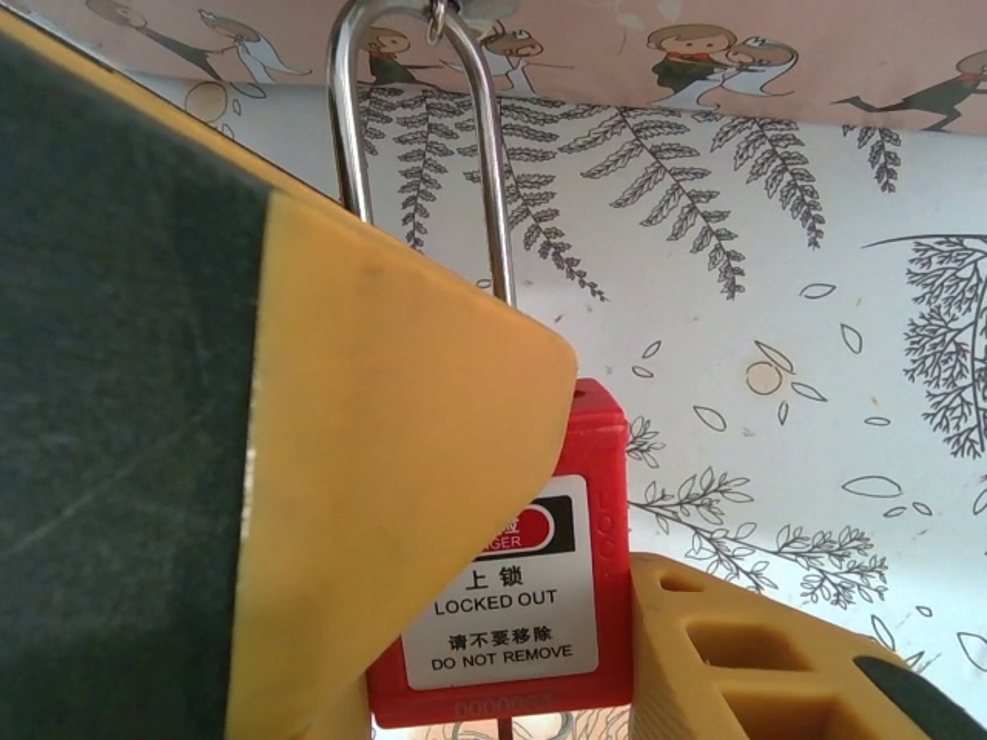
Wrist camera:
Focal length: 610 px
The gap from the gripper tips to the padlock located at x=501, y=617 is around 0.8 inches.
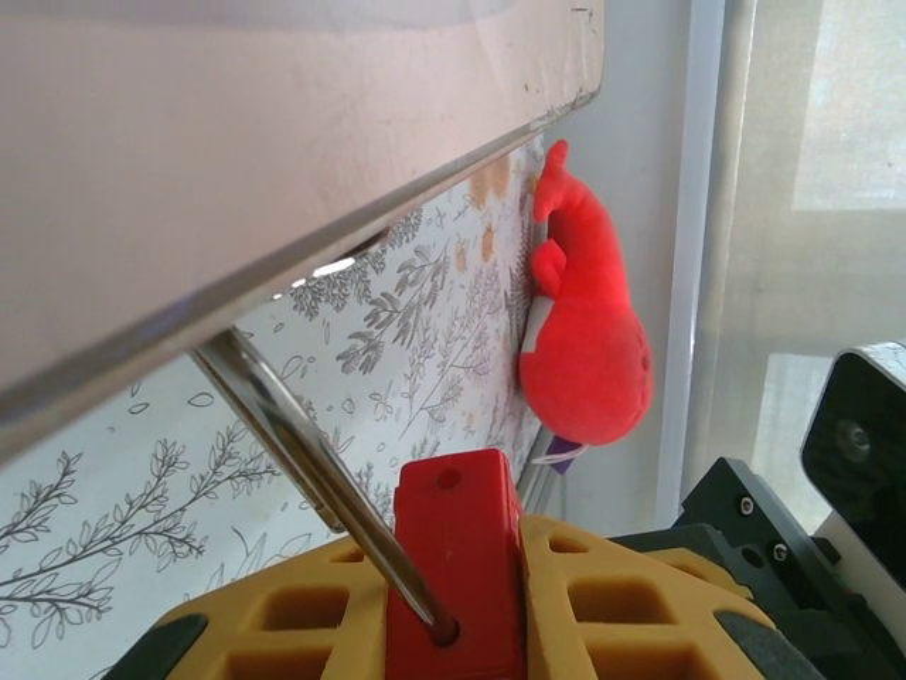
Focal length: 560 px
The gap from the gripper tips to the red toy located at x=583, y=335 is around 12.7 inches.
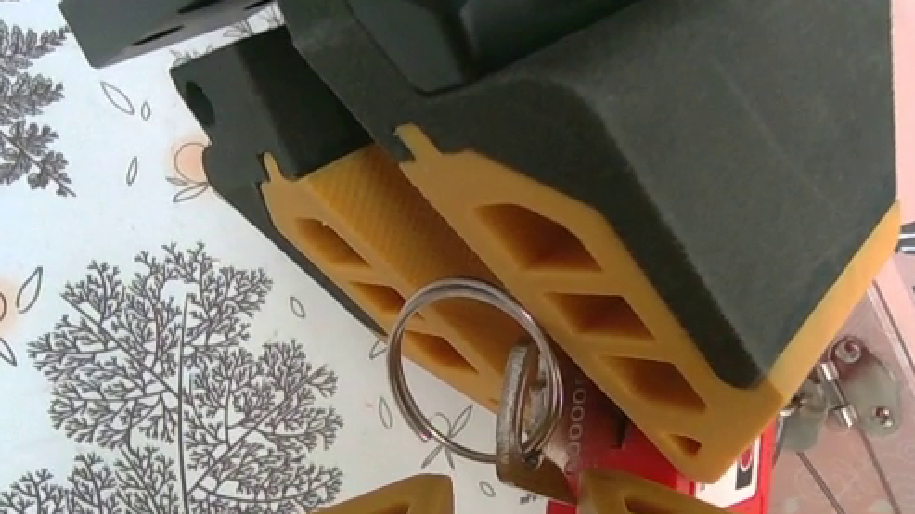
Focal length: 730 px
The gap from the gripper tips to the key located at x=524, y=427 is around 0.4 inches.
